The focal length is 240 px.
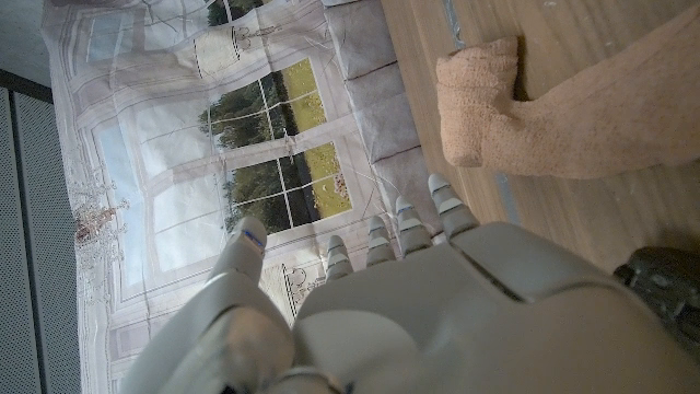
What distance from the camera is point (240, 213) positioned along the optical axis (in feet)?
1.607

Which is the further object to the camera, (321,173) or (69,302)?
(69,302)

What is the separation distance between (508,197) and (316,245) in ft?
1.094

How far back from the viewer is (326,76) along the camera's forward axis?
1.805ft

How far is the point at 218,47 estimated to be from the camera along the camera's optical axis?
0.603 m

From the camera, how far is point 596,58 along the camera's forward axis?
0.392 ft

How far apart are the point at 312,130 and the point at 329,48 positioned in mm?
184

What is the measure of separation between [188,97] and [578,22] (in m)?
0.676

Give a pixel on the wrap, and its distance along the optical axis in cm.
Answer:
[548,104], 15.1 cm

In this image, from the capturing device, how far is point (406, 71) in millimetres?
472

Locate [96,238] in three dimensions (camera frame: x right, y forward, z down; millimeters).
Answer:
(-610, 599, 79)

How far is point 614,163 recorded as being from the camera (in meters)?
0.113

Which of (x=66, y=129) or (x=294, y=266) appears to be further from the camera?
(x=66, y=129)

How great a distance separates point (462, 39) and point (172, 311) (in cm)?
62.9

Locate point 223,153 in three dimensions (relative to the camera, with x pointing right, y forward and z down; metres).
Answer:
(-0.260, 0.521, -0.098)

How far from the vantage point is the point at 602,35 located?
0.376 ft

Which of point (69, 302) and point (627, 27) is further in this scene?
point (69, 302)

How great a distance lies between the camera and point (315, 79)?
0.553 metres
